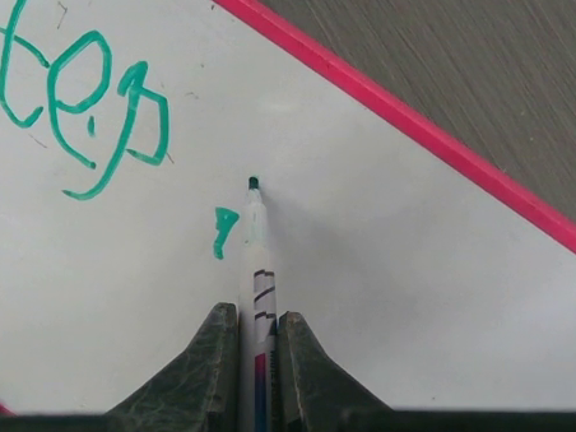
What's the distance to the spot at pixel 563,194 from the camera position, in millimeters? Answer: The camera is 435 millimeters from the spot at pixel 563,194.
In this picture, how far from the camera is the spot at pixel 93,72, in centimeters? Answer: Somewhere near 18.3 centimeters.
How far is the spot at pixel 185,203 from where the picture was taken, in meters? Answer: Approximately 0.199 meters.
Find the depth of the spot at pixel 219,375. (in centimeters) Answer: Around 9.5 centimeters.
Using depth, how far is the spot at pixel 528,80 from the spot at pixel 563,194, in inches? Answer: About 3.7 inches, straight-line.
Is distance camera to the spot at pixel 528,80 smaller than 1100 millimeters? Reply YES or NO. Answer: YES
